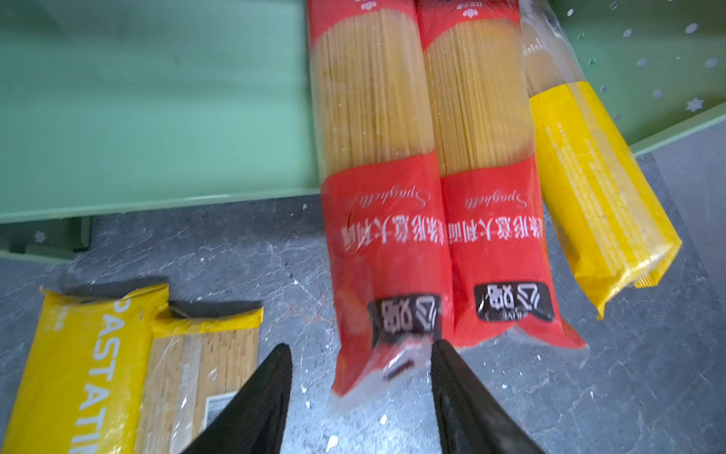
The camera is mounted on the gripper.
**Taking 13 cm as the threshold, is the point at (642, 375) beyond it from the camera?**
yes

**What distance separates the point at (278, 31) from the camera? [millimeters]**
184

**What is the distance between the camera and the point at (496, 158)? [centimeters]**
15.5

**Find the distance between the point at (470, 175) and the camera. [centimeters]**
15.4

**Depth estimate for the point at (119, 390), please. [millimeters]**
190

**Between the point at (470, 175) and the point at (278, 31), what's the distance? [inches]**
6.5

